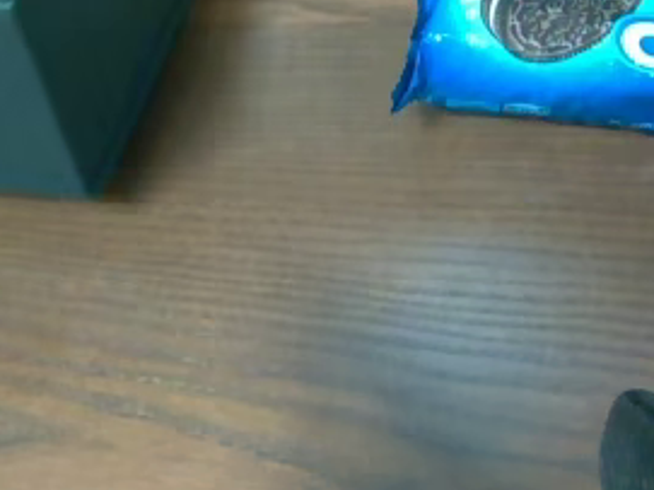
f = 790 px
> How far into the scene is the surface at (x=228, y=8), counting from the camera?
32.5 centimetres.
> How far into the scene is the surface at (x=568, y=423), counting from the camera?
21.9 centimetres.
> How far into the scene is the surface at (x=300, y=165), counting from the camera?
27.4 centimetres.
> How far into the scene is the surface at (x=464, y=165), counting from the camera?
26.7 centimetres.
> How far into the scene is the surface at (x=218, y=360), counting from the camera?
23.7 centimetres.
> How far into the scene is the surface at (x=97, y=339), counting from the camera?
24.4 centimetres.
